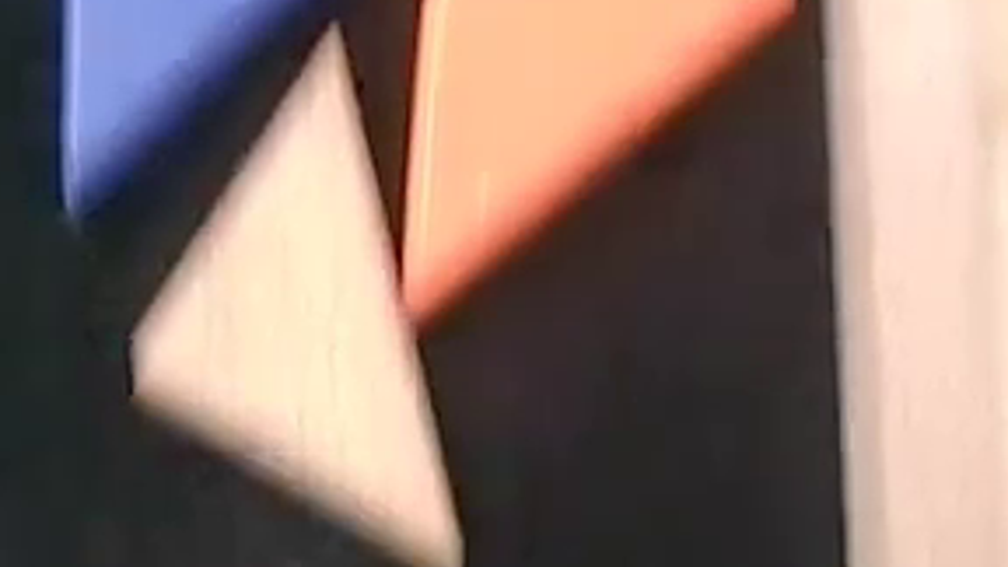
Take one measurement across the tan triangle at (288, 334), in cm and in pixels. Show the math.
Actual span ≈ 2.6 cm
Opposite edges: (135, 371), (397, 308)
Span in pixels = √((397 - 135)² + (371 - 308)²) = 269 px
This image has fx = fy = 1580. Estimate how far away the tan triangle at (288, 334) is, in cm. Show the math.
Distance = focal length · actual span / span in pixels = 1580 · 2.6 / 269 = 15.3 cm
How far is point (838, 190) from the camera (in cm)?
15.3
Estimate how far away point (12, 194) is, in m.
0.15
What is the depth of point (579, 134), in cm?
15.3
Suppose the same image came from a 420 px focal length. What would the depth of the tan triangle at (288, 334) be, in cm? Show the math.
Distance = focal length · actual span / span in pixels = 420 · 2.6 / 269 = 4.1 cm
